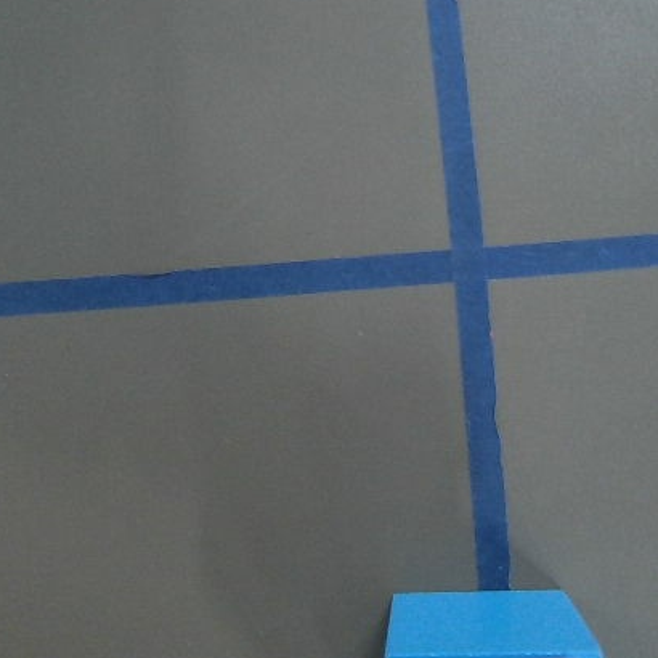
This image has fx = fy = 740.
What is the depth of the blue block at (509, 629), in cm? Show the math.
Physical span ≈ 5.1 cm
Opposite edges: (390, 621), (592, 635)
Apparent span = √((592 - 390)² + (635 - 621)²) = 202 px
Depth = focal length × physical span / apparent span = 740 × 5.1 / 202 = 18.7 cm
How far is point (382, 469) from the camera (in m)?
0.219
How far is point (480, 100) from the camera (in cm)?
22.7
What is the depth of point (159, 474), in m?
0.218
